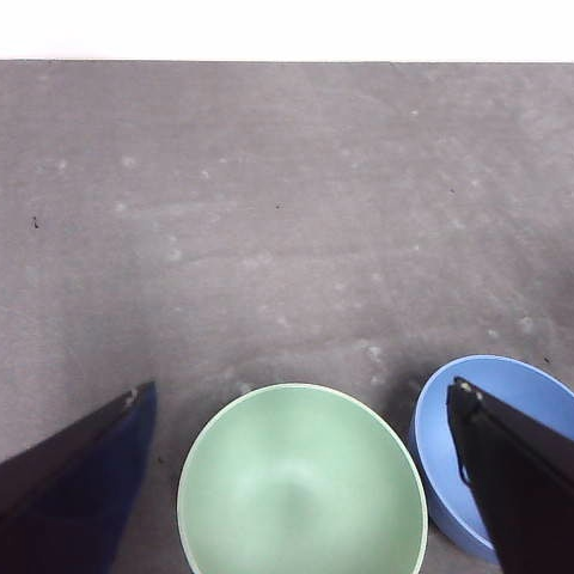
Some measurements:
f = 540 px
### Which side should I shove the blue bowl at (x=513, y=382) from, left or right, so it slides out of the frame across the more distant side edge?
right

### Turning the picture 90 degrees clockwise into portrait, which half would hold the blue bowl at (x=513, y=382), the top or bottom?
bottom

